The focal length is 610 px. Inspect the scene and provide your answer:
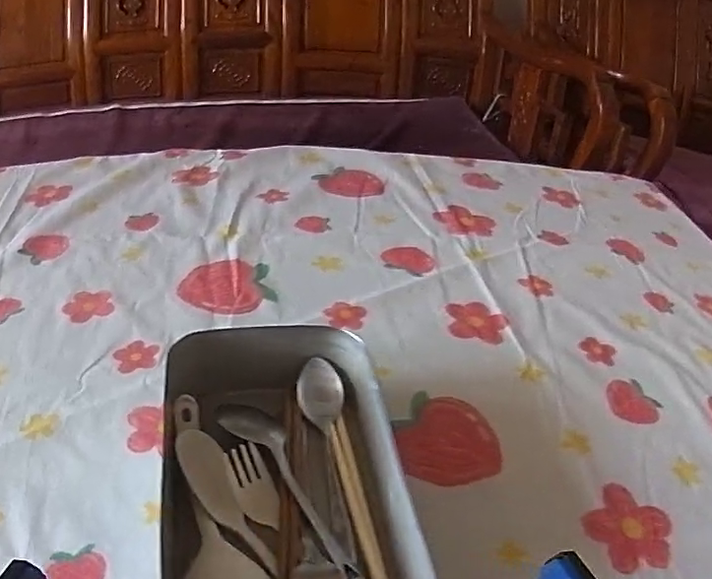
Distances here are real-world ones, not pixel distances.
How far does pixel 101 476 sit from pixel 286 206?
37.0 centimetres

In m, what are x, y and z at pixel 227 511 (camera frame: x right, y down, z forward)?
(-0.070, 0.121, 0.310)

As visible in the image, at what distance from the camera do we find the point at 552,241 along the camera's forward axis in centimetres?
64.2

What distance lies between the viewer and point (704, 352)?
516 mm

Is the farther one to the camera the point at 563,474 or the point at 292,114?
the point at 292,114

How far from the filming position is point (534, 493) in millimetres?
360

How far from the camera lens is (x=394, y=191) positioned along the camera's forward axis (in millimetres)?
690

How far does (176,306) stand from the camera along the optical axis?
1.561 ft

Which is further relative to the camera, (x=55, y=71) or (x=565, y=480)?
(x=55, y=71)

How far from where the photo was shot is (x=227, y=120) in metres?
1.156

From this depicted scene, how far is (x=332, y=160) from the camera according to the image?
745 millimetres

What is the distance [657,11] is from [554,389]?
142.2 cm

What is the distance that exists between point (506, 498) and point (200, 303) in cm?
28.2

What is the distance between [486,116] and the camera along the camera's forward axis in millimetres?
1278

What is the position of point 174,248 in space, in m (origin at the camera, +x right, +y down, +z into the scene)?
(-0.166, -0.041, 0.546)

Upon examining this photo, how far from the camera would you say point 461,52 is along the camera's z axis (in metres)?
1.352

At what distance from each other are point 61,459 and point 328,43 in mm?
1186

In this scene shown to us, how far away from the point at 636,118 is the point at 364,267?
0.766 m

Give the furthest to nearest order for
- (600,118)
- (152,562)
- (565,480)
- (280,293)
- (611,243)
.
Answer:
(600,118) > (611,243) > (280,293) > (565,480) > (152,562)

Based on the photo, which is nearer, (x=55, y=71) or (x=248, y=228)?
(x=248, y=228)

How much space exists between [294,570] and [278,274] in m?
0.292

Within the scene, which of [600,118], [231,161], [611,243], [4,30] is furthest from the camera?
[4,30]

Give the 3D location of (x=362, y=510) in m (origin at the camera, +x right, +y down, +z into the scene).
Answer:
(0.005, 0.124, 0.326)
